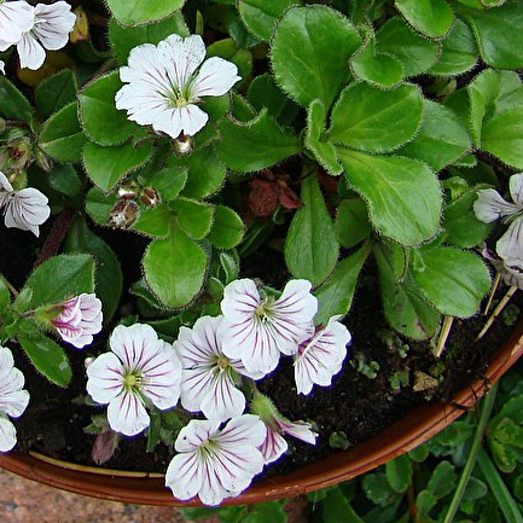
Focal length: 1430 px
Give the depth of the green groundcover plant at (199, 74) relative to the camera. Approximately 21.4 cm.
What's the camera depth reading for the flower cluster at (220, 384)? Approximately 21.5 cm.
Find the real distance, not the image one, between the green groundcover plant at (199, 74) and the flower cluster at (220, 384). Approximately 4.7 cm.
For this photo, is the surface at (145, 360) or the surface at (382, 395) closer to the camera? The surface at (145, 360).
Guess how far the surface at (178, 224) is from the lens. Approximately 22.0 cm.
Camera-to-surface at (40, 298) range? Approximately 22.0 cm.
The surface at (40, 298) from the surface at (178, 224), distance? Approximately 2.4 cm.
